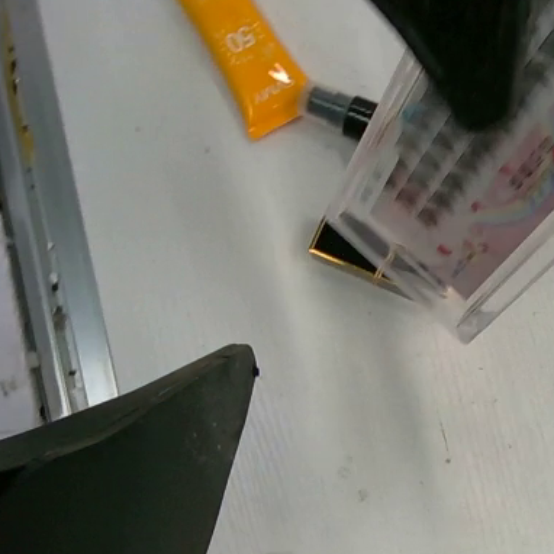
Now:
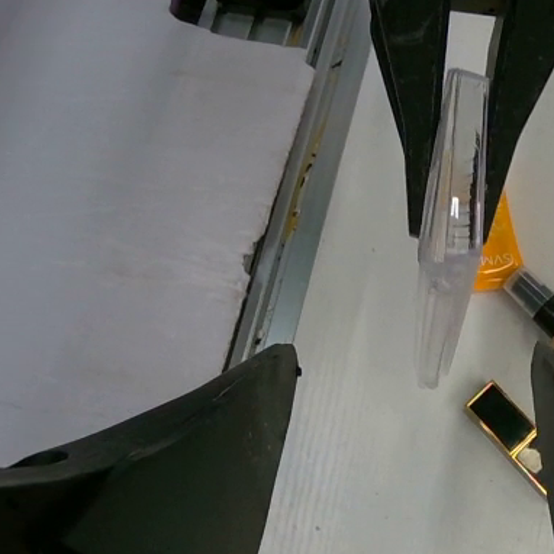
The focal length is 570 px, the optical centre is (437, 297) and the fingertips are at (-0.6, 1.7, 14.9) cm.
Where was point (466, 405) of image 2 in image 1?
[308, 250]
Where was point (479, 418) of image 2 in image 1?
[327, 255]
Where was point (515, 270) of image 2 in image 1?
[301, 88]
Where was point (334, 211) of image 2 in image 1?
[64, 103]
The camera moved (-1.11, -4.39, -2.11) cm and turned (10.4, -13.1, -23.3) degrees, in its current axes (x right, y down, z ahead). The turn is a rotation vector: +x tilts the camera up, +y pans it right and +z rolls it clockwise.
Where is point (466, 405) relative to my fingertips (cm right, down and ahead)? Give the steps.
Same point in image 1: (308, 250)
Lens distortion: small
With the camera's turn undone = (308, 250) rotated by (-10.4, 13.1, 23.3) degrees = (445, 331)
Disparity in y = 331 − 405 = -74 px
Pixels from centre = 331 − 297 = 34 px
Depth = (focal length × move down − pixels from centre × move ahead) / disparity = (570 × (-4.39) − 34 × (-2.11)) / (-74) = (-2502.3 − (-71.74)) / (-74) = -2430.56 / (-74) = 32.8 cm
Right of the camera = (x − centre x) × depth / focal length = (466 − 437) × 32.8 / 570 = 1.7 cm
Down from the camera = (y − centre y) × depth / focal length = (405 − 297) × 32.8 / 570 = 6.2 cm
Offset = (right, down, depth) − fingertips = (1.7, 6.2, 32.8) − (-0.6, 1.7, 14.9) = (2.3, 4.5, 17.9) cm
Would the fingertips close on that exact spot? no
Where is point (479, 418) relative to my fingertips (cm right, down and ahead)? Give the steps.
Same point in image 1: (327, 255)
Lens distortion: small
With the camera's turn undone = (327, 255) rotated by (-10.4, 13.1, 23.3) degrees = (460, 343)
Disparity in y = 343 − 418 = -75 px
Pixels from centre = 343 − 297 = 46 px
Depth = (focal length × move down − pixels from centre × move ahead) / disparity = (570 × (-4.39) − 46 × (-2.11)) / (-75) = (-2502.3 − (-97.06)) / (-75) = -2405.24 / (-75) = 32.1 cm
Right of the camera = (x − centre x) × depth / focal length = (479 − 437) × 32.1 / 570 = 2.4 cm
Down from the camera = (y − centre y) × depth / focal length = (418 − 297) × 32.1 / 570 = 6.8 cm
Offset = (right, down, depth) − fingertips = (2.4, 6.8, 32.1) − (-0.6, 1.7, 14.9) = (3.0, 5.1, 17.2) cm
Would the fingertips close on that exact spot? no
